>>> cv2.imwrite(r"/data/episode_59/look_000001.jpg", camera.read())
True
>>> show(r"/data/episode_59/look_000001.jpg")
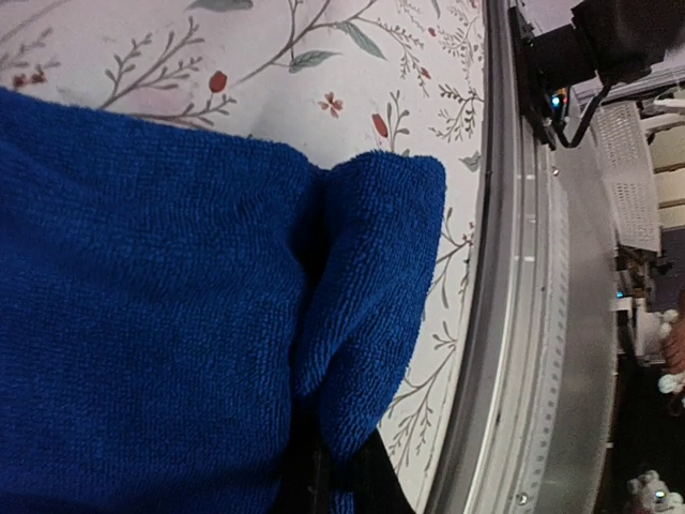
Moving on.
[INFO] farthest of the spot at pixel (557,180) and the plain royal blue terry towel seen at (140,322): The spot at pixel (557,180).
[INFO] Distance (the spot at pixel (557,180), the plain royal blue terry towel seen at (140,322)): 35.6 centimeters.
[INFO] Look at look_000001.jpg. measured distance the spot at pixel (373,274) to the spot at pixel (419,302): 1.8 centimeters.
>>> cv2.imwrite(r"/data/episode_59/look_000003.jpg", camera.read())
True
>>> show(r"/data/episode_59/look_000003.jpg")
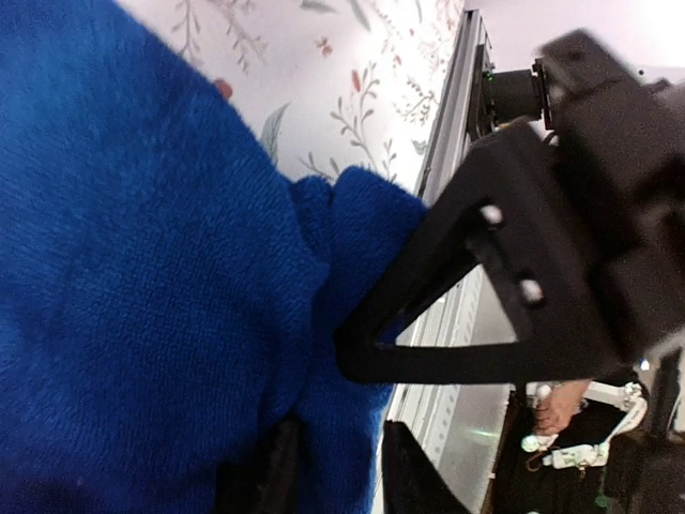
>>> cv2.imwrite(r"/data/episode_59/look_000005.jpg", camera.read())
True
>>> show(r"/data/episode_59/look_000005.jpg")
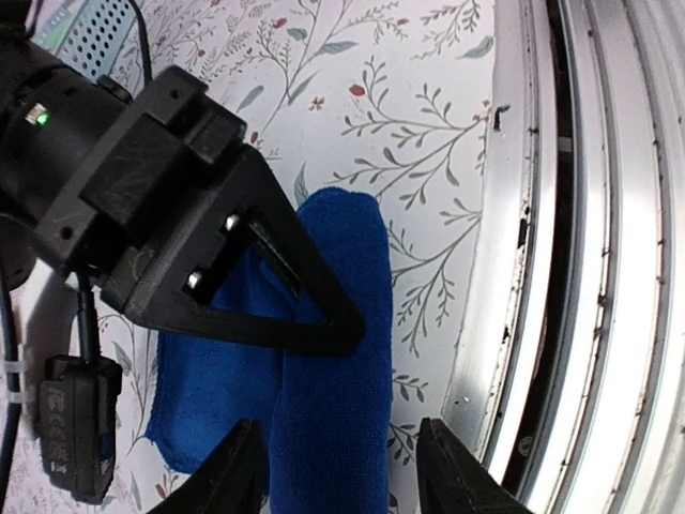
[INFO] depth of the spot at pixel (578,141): 15.0 centimeters.
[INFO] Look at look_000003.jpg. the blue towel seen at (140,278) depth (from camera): 6.4 centimeters.
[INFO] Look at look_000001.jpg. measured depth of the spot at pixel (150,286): 6.7 centimeters.
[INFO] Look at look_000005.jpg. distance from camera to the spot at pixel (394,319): 16.2 centimeters.
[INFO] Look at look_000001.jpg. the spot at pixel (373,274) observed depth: 7.7 centimeters.
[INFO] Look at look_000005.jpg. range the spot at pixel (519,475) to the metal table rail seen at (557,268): 10.1 centimeters.
